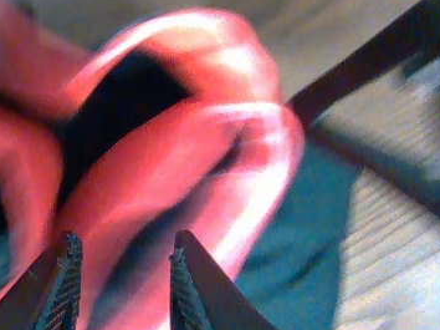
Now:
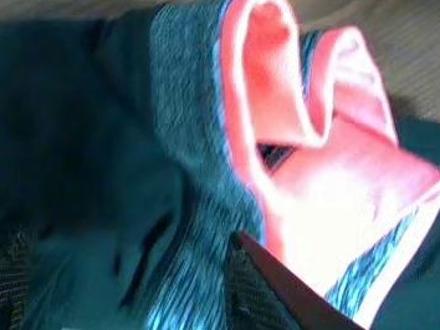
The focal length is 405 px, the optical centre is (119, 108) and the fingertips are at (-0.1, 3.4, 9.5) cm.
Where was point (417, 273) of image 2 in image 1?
[290, 281]
